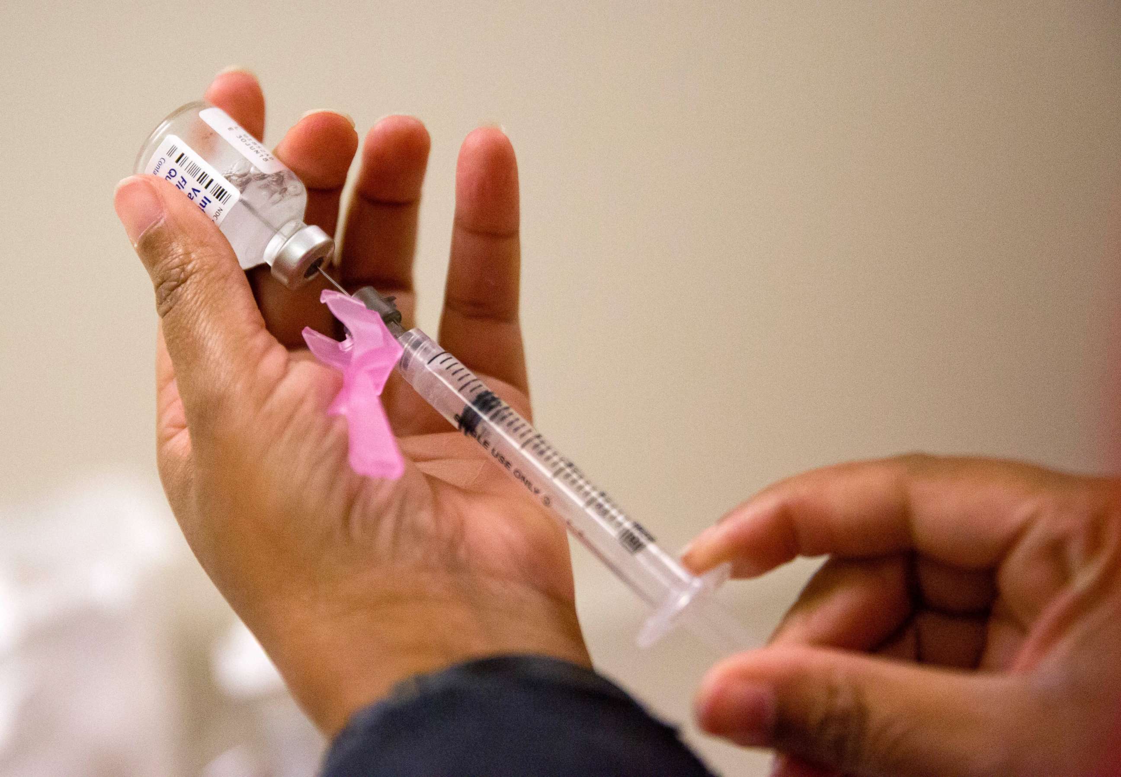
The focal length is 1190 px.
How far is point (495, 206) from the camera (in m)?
0.29
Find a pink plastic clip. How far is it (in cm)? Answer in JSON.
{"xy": [362, 384], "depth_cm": 24.6}
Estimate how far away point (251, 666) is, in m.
0.35
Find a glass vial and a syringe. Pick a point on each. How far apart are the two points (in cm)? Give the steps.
Glass vial: at (238, 191), depth ~ 25.2 cm
Syringe: at (562, 487), depth ~ 23.5 cm
Gap across the image ~ 9.2 cm
Depth gap = 25.2 - 23.5 = 1.7 cm
Distance = sqrt(gap across the image**2 + depth gap**2) = sqrt(9.2**2 + 1.7**2) = 9.4 cm
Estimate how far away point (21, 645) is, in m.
0.33
